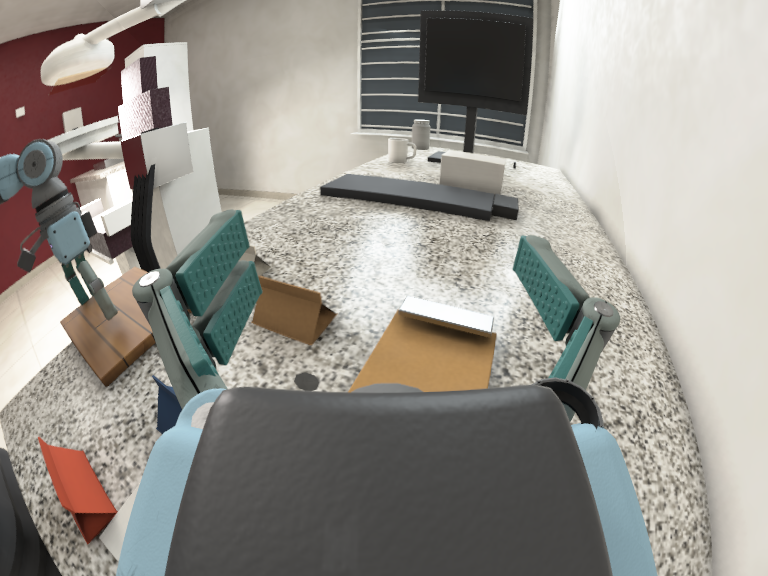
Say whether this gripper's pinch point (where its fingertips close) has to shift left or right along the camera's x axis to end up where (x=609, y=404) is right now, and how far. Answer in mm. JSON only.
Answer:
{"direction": "right", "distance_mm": 234}

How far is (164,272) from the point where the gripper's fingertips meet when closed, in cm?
8.7

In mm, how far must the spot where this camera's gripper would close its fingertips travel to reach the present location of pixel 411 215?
531

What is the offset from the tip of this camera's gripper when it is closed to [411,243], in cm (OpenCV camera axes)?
(4.7, -6.1, 39.7)

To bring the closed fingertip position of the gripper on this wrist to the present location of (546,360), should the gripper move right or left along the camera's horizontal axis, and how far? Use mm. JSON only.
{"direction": "right", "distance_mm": 179}

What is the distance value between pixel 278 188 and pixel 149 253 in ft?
9.906

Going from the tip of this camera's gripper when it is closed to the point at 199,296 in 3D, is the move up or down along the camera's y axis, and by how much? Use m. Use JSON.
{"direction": "down", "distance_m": 0.019}

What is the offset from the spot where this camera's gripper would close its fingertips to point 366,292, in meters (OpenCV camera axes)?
(-0.023, 0.022, 0.274)

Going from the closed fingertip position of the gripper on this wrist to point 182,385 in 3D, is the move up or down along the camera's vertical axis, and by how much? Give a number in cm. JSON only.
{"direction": "down", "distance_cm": 3.7}

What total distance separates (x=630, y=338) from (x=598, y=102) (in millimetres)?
851

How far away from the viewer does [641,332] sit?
13.08 inches

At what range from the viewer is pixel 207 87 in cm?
298.3

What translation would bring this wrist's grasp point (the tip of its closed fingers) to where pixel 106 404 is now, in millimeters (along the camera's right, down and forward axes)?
(-301, 142, 90)

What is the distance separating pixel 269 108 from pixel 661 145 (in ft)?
11.706

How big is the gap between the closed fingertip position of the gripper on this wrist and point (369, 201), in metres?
0.612

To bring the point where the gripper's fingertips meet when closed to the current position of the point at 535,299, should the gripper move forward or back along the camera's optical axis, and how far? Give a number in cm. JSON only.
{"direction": "back", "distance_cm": 1.8}

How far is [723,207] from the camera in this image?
0.201 meters

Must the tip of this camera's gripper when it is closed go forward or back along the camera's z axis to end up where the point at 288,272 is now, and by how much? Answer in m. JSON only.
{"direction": "forward", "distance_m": 0.313}

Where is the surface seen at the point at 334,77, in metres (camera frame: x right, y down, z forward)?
(-0.480, -2.039, 2.491)

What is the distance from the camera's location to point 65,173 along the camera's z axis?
219.8cm
